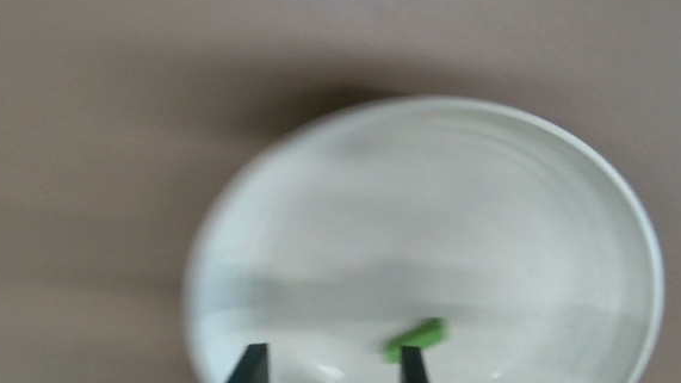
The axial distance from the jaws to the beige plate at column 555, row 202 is 40 mm.
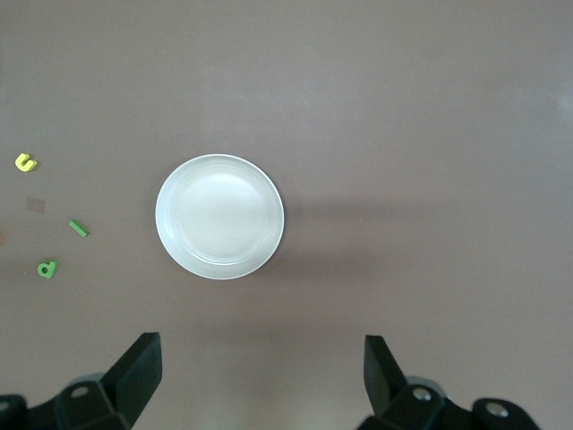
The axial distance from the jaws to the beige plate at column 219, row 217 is 398 mm.
